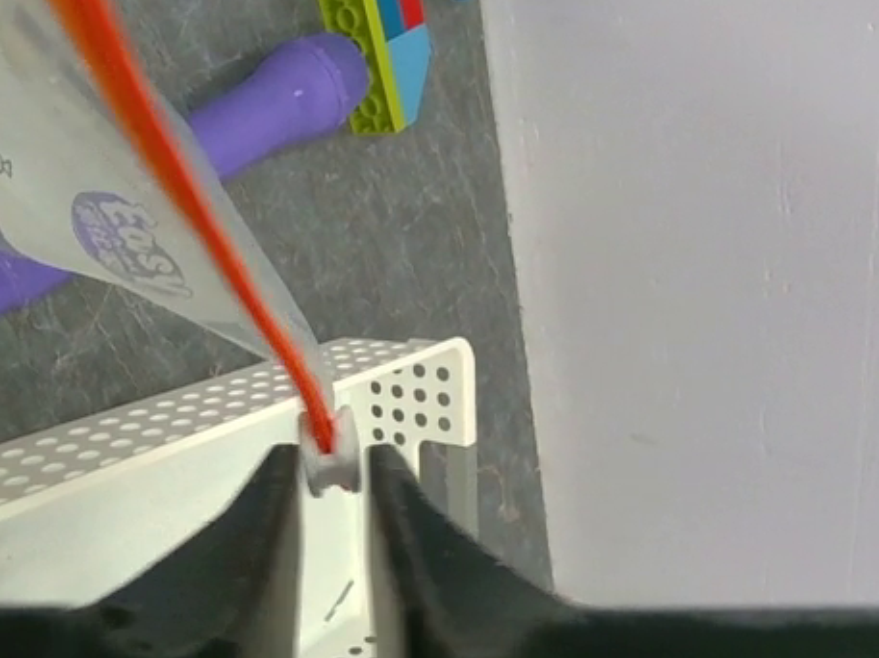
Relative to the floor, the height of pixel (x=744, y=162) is 15.8 centimetres.
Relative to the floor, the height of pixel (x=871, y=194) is 23.0 centimetres.
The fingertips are 23.1 centimetres off the floor.
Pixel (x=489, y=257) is 0.0 centimetres above the floor.
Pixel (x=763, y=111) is 16.9 centimetres above the floor.
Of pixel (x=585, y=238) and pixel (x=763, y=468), pixel (x=763, y=468) is higher.
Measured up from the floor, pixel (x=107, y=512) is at 0.0 centimetres.
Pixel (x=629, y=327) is 7.5 centimetres above the floor.
